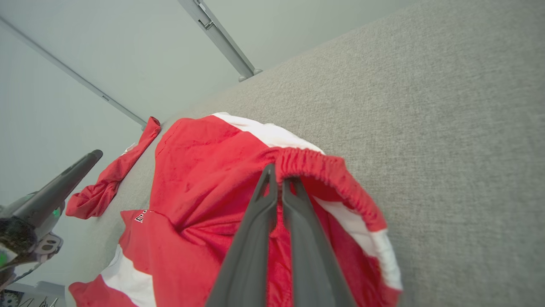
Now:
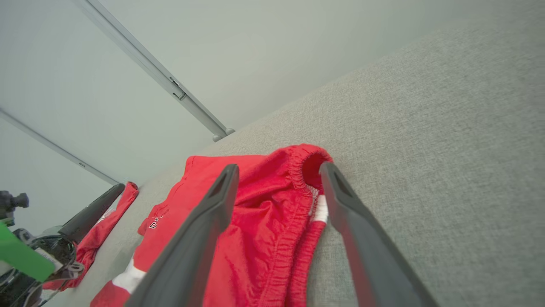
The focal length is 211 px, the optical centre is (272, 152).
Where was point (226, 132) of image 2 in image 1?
[254, 72]
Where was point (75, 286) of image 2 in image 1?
[98, 215]
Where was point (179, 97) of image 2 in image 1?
[205, 25]
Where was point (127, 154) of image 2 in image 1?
[148, 89]
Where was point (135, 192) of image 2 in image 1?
[157, 128]
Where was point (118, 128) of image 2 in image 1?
[139, 59]
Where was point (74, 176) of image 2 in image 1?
[98, 108]
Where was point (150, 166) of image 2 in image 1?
[172, 105]
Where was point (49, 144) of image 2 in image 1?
[71, 73]
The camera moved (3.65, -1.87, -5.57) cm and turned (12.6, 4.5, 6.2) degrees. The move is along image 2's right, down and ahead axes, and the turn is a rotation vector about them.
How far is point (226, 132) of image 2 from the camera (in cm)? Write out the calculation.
In image 1: (254, 72)
Lens distortion: small
With the camera's turn undone = (254, 72) rotated by (-12.6, -4.5, -6.2) degrees = (233, 124)
Parallax in y = 124 - 132 = -8 px, too small to triangulate
Depth ≈ 80.5 cm
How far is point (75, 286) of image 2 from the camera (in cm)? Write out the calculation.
In image 1: (98, 215)
Lens distortion: too large to triangulate
Depth ≈ 40.1 cm
